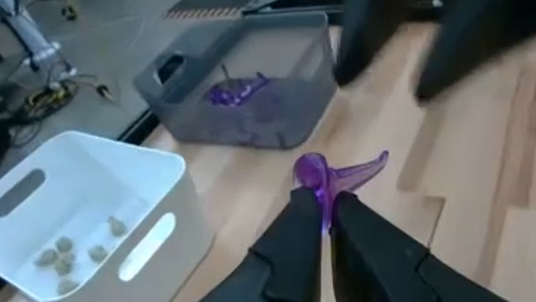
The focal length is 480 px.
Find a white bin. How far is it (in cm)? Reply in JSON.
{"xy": [90, 177], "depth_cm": 48.5}
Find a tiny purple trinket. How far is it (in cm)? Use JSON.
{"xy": [326, 186], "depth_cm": 11.2}
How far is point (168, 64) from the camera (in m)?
0.57
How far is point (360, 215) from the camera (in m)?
0.09
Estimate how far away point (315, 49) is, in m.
0.47
